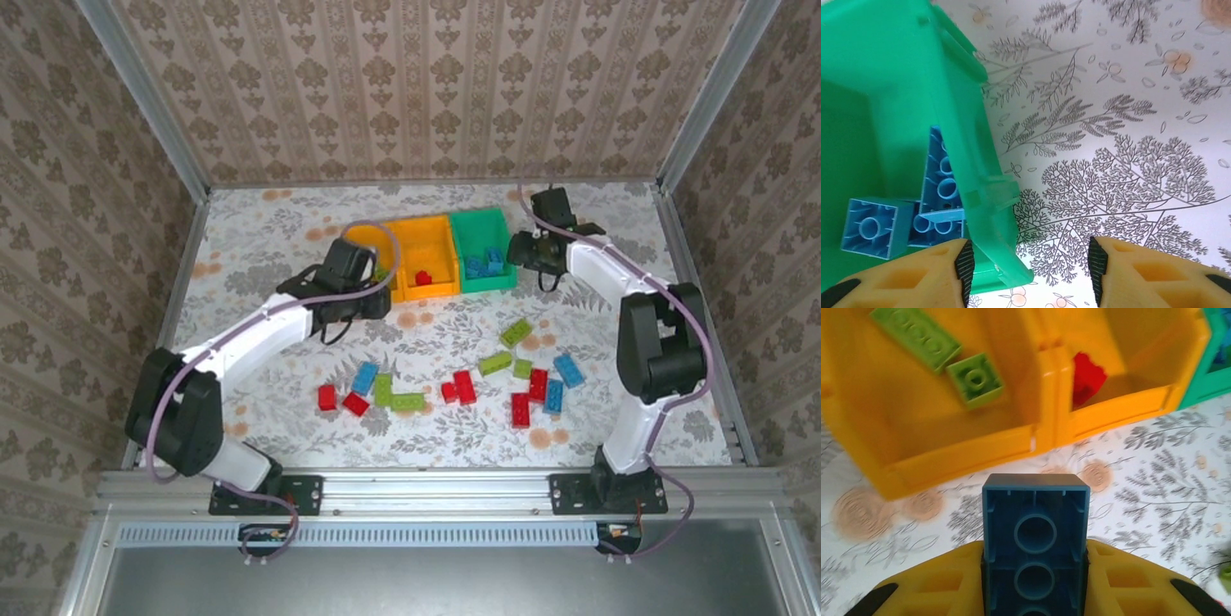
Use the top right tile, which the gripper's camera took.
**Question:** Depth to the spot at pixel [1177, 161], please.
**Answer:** 162 millimeters

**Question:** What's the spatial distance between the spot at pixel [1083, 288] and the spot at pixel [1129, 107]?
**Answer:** 127 millimeters

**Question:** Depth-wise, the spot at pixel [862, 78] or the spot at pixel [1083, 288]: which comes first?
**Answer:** the spot at pixel [1083, 288]

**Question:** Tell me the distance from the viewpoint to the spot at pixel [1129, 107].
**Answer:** 170 millimeters

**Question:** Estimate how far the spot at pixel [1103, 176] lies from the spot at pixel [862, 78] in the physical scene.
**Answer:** 198 millimeters

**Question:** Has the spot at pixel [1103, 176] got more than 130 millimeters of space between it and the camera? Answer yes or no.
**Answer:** yes

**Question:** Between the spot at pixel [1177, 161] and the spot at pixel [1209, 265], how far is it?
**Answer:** 67 millimeters

